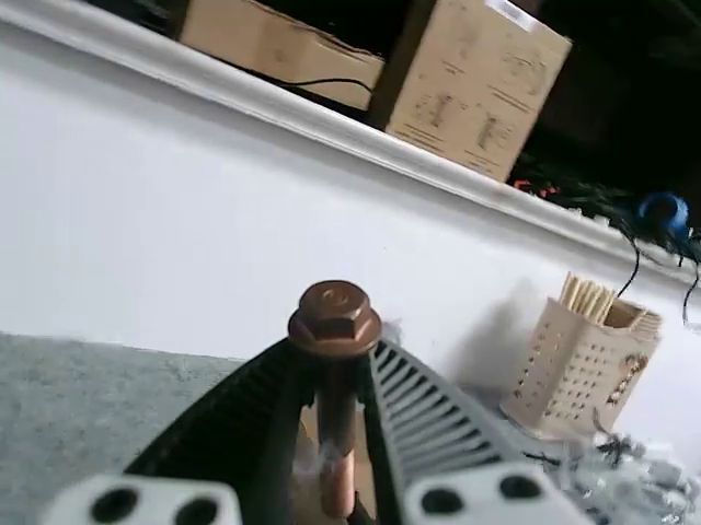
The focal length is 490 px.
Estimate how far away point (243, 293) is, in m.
0.495
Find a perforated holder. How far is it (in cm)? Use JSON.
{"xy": [581, 368], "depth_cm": 57.1}
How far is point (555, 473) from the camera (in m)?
0.496
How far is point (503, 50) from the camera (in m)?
0.544
